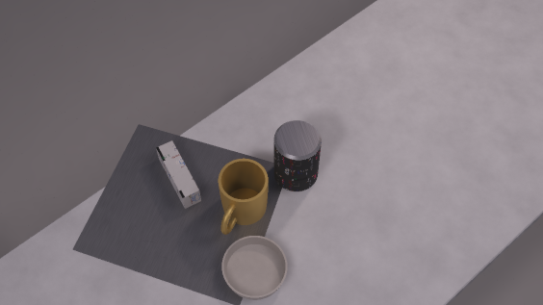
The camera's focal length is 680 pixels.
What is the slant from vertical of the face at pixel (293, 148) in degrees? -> 90
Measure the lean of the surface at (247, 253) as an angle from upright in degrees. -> 90
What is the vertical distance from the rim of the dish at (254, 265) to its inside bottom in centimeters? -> 1.8
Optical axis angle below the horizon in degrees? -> 58
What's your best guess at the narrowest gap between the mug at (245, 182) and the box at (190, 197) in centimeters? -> 3.5
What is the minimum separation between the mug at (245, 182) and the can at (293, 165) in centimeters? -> 2.8
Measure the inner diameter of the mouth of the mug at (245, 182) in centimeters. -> 6.8
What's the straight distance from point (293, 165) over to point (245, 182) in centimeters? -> 10.3
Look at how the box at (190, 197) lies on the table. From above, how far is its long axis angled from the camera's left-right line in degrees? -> 61
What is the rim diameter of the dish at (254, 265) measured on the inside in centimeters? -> 9.4
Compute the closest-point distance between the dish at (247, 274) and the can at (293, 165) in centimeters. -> 9.9
